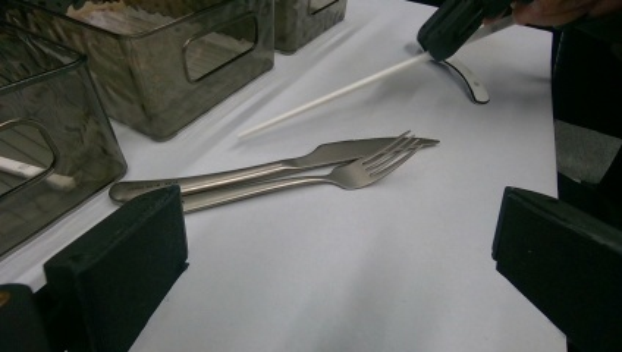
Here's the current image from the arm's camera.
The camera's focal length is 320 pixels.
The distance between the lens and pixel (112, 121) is 240 millimeters.
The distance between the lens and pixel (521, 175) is 234 millimeters.
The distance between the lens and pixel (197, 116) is 246 millimeters.
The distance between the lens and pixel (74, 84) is 156 millimeters.
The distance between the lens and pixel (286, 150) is 233 millimeters.
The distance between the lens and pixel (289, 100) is 279 millimeters.
